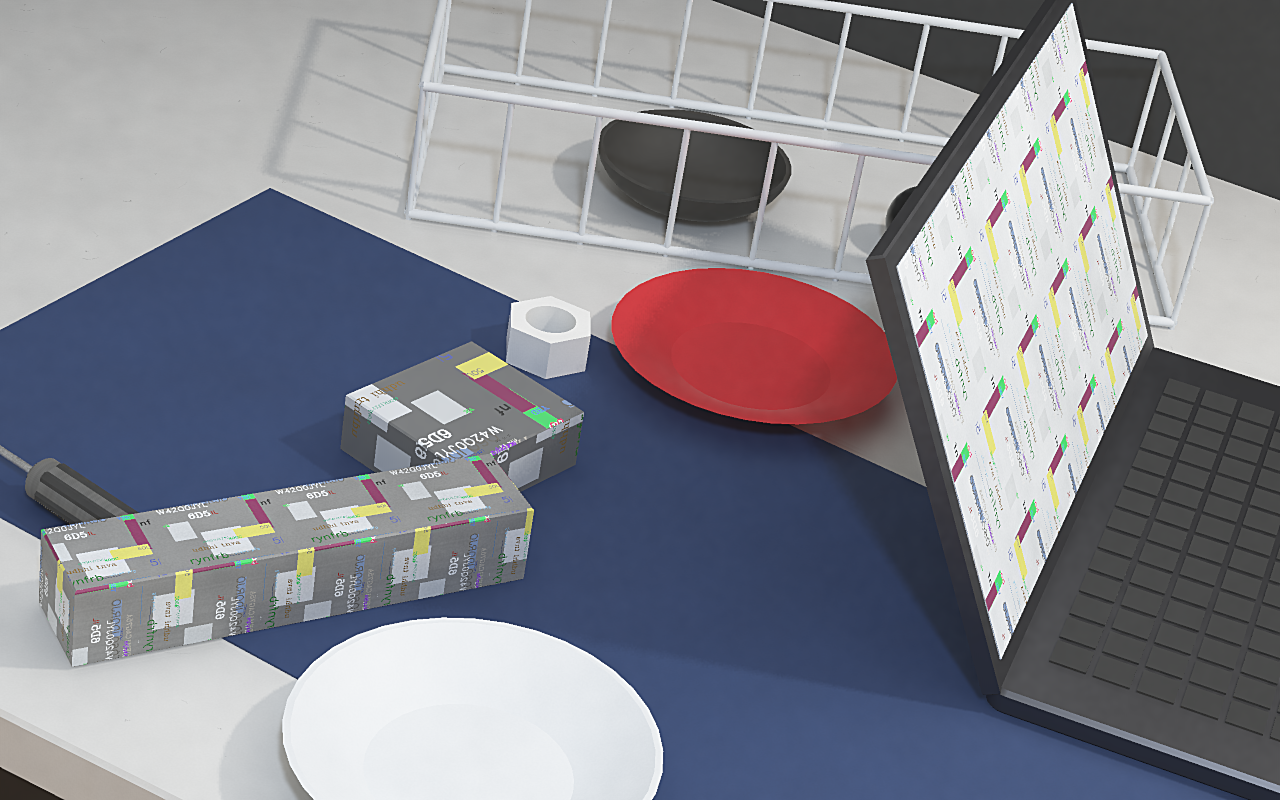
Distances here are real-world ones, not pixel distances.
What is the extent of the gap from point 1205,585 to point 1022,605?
4.07 inches

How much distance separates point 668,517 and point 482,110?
0.394 m

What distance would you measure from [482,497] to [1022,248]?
267 mm

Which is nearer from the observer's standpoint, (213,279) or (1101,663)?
(1101,663)

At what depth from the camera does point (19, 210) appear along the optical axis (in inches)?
51.92

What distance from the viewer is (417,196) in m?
1.384

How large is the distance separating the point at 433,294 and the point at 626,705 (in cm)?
34.3

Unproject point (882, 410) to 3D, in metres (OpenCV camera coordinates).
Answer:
(0.118, 0.005, 1.280)

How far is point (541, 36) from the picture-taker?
158.2cm

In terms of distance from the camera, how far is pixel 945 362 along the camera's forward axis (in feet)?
3.477

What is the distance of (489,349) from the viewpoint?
50.08 inches

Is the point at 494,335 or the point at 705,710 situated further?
the point at 494,335

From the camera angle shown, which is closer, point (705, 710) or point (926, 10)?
point (705, 710)

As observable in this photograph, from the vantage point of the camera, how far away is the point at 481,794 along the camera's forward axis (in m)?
0.996

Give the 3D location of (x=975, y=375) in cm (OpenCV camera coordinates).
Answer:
(13.9, -1.0, 109.1)

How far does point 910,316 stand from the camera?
1.028 metres

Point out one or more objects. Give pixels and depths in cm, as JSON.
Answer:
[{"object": "box", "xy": [280, 557], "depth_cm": 104.8}, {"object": "plate", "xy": [754, 346], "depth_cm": 130.3}]

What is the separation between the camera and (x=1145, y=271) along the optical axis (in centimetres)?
144.2
